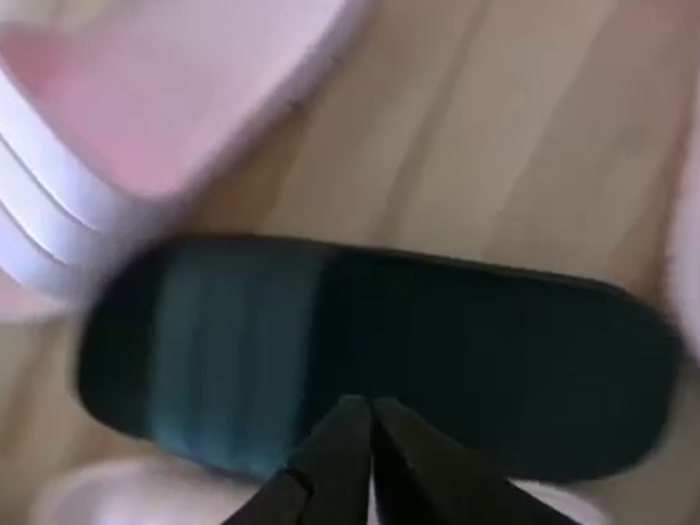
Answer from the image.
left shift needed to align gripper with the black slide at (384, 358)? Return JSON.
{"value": false}

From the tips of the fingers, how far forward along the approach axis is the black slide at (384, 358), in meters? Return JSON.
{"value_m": 0.108}

